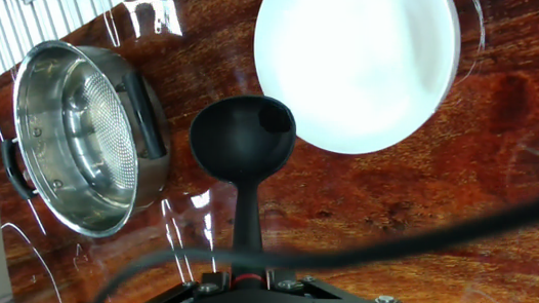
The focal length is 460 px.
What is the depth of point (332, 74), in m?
0.48
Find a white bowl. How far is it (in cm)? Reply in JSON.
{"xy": [360, 52], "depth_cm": 46.8}
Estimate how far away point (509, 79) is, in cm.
40.8
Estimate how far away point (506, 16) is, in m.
0.40
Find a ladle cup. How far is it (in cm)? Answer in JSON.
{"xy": [240, 138], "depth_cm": 31.6}
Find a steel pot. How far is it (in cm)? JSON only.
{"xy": [79, 133], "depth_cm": 77.1}
